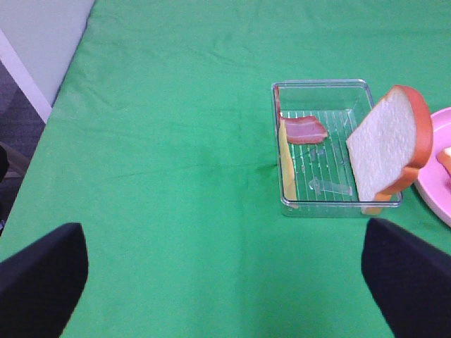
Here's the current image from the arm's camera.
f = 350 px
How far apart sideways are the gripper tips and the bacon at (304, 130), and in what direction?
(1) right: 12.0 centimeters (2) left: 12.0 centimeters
1
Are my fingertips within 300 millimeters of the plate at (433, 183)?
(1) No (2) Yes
1
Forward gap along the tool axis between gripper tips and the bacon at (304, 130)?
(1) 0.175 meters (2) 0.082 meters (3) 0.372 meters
3
